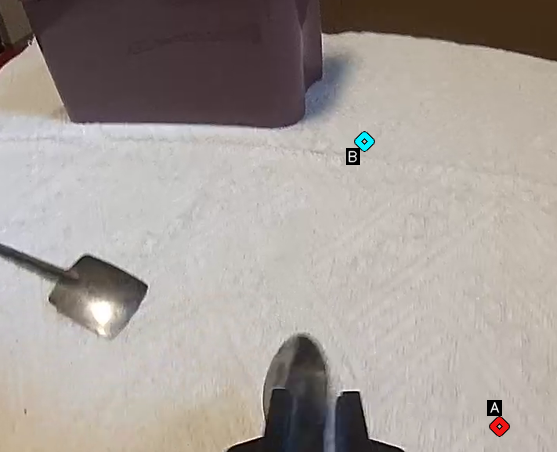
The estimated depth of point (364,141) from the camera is 265 mm.
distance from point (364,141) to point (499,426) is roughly 170 mm
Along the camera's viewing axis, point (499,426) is 145 mm out.
